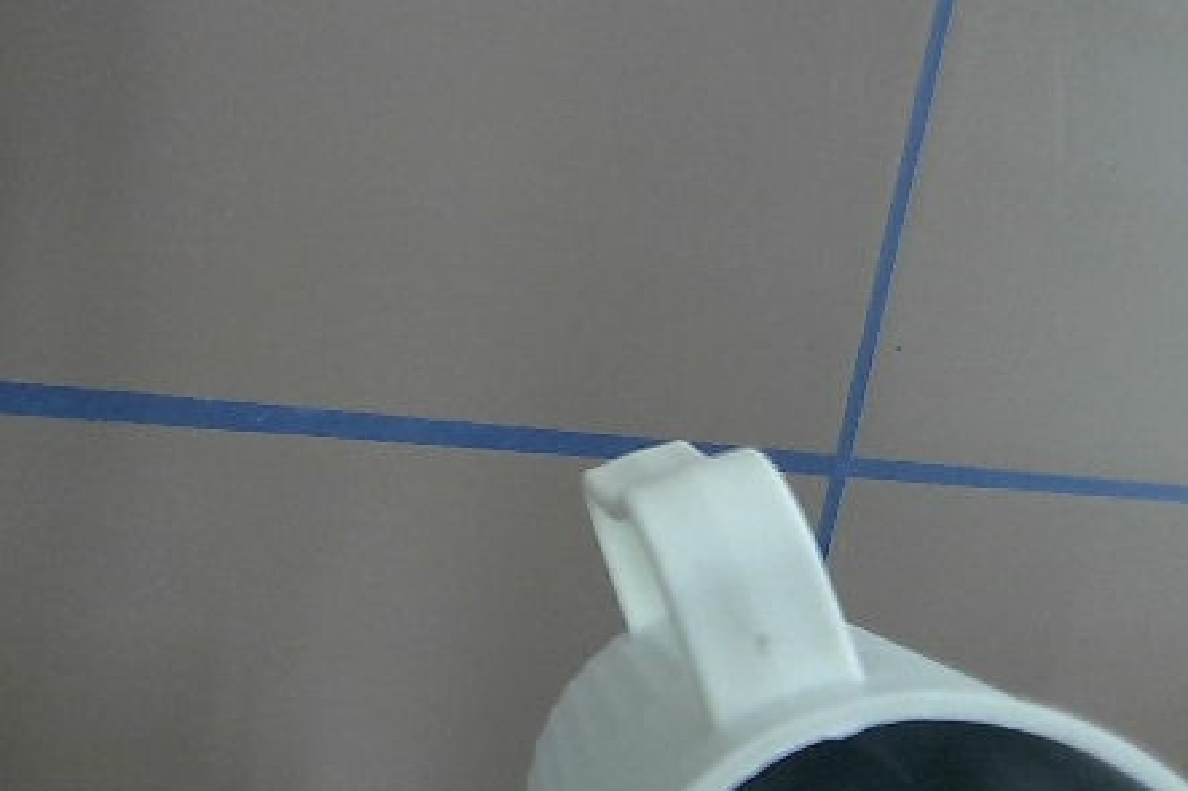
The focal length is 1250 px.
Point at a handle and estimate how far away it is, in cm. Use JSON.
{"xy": [706, 545], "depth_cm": 17.4}
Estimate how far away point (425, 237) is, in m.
0.435
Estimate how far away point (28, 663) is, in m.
0.386
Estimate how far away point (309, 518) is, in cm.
42.9
